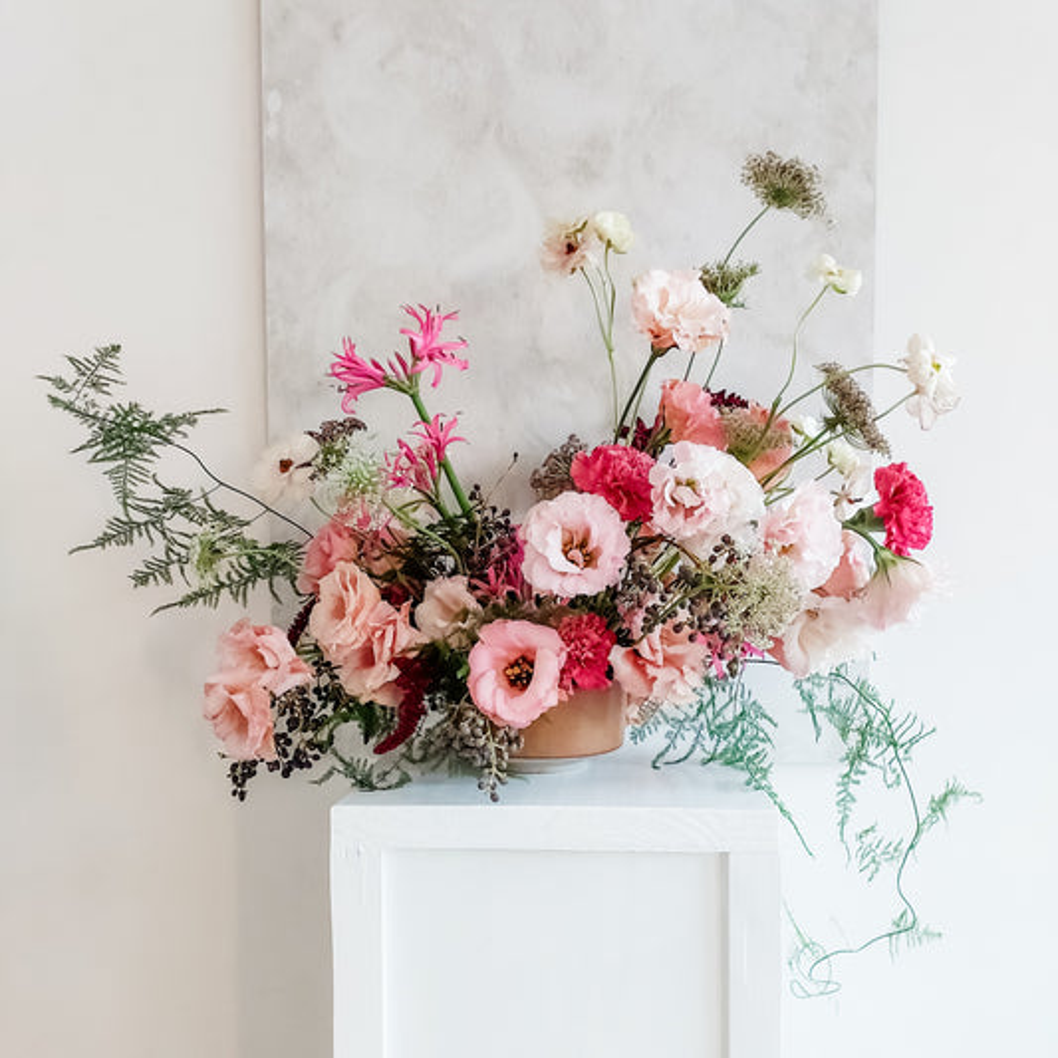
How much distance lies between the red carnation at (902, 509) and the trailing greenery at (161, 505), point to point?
approximately 0.56 meters
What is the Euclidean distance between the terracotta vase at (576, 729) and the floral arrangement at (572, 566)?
approximately 0.13 meters
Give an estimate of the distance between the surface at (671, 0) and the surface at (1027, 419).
approximately 0.41 meters
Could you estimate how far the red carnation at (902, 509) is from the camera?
approximately 1.10 meters
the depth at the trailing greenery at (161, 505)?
approximately 1.30 meters
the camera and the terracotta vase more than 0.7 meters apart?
yes
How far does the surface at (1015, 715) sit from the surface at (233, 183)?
approximately 0.72 meters
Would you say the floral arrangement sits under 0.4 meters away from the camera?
no
